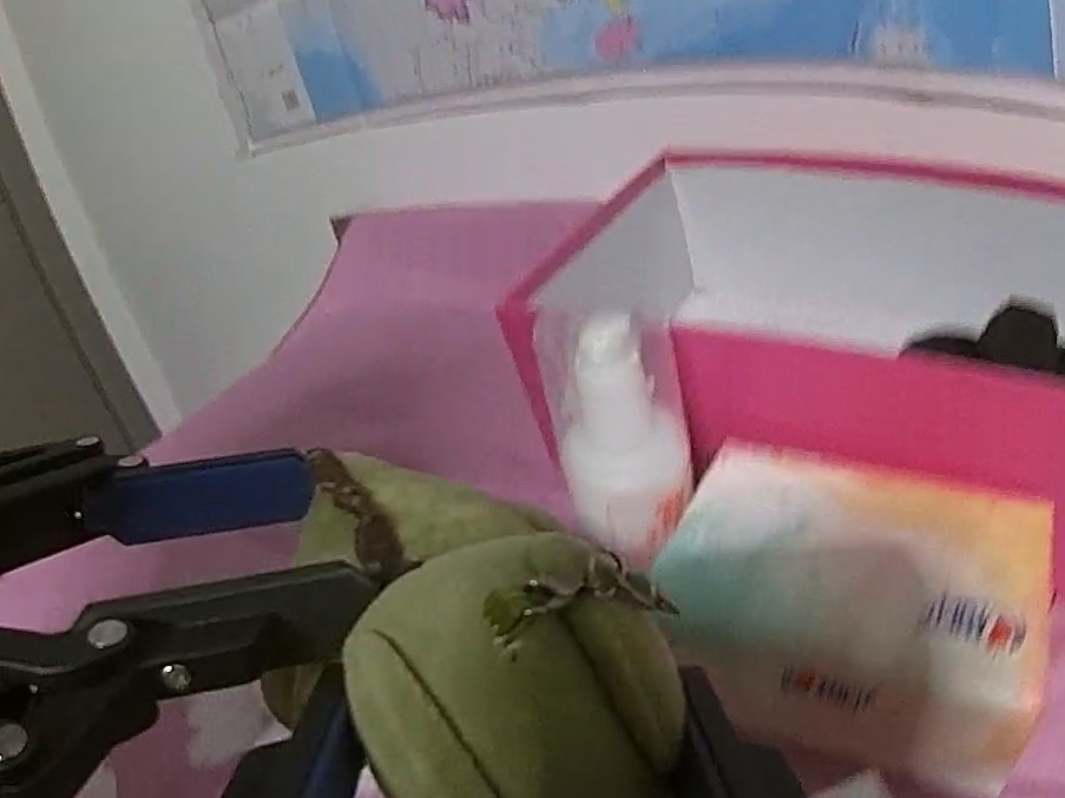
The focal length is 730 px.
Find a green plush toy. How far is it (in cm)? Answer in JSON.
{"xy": [514, 688], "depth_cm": 9.1}
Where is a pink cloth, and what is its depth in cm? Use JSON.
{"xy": [396, 364], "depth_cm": 49.3}
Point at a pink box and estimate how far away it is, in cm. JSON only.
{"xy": [789, 274], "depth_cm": 38.4}
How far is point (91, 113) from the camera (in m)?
0.92
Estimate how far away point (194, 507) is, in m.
0.16
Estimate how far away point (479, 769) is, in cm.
8.8
